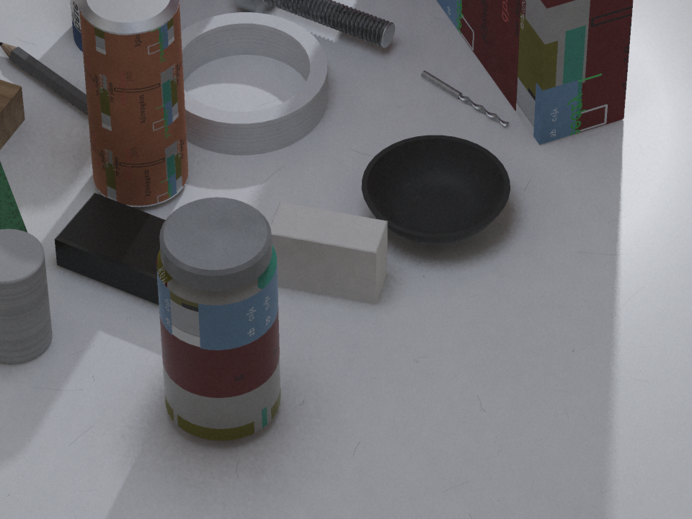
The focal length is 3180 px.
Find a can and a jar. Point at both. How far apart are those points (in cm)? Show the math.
Can: pixel (135, 99), depth ≈ 169.4 cm
Jar: pixel (219, 318), depth ≈ 156.2 cm
Gap in the image plane ≈ 12.5 cm
Depth gap = 169.4 - 156.2 = 13.2 cm
Distance = sqrt(gap in the image plane^2 + depth gap^2) = sqrt(12.5^2 + 13.2^2) = 18.2 cm
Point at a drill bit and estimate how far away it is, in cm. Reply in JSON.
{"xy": [462, 98], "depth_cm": 181.4}
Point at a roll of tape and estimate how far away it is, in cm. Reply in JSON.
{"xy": [265, 122], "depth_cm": 177.0}
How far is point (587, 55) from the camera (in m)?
1.757
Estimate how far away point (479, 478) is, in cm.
161.4
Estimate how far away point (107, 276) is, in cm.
170.6
